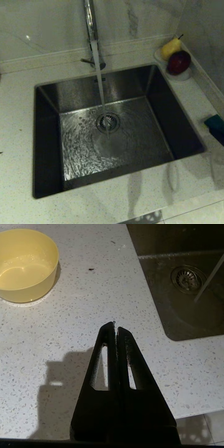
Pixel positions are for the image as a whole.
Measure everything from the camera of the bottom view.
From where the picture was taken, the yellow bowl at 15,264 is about 0.339 metres away.
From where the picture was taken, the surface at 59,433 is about 0.235 metres away.
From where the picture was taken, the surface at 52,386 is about 0.261 metres away.
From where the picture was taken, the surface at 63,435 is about 0.234 metres away.
